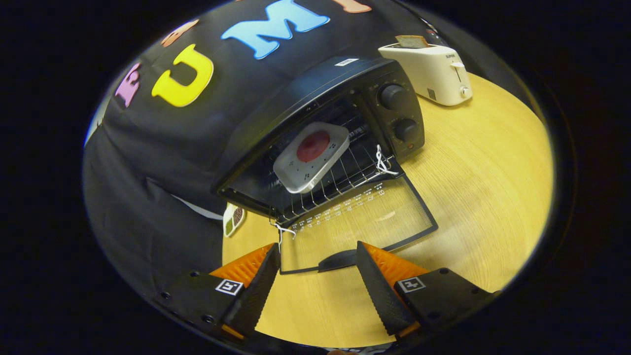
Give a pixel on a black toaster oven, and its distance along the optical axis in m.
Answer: (315, 99), 0.143 m
